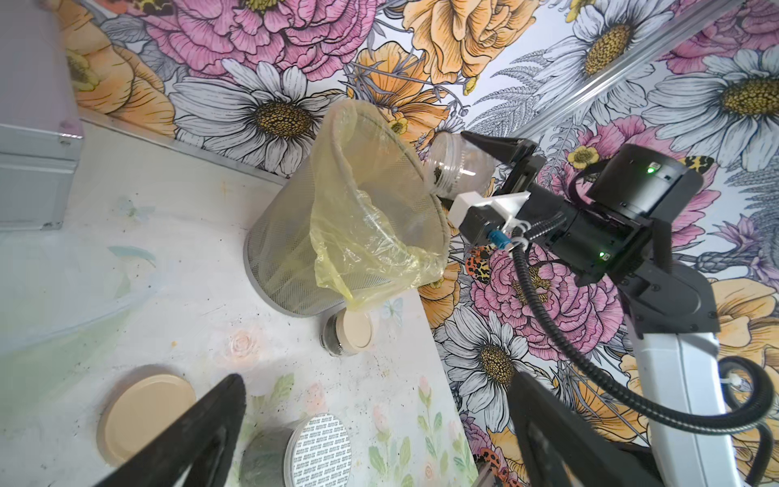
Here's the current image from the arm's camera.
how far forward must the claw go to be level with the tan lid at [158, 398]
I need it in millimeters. 132mm.
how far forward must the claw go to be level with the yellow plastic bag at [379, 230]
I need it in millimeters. 205mm.
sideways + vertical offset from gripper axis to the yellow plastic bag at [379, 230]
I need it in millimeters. Left: 1mm, then down: 41mm.
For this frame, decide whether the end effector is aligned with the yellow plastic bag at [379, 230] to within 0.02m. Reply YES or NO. NO.
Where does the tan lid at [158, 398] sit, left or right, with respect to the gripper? Left.
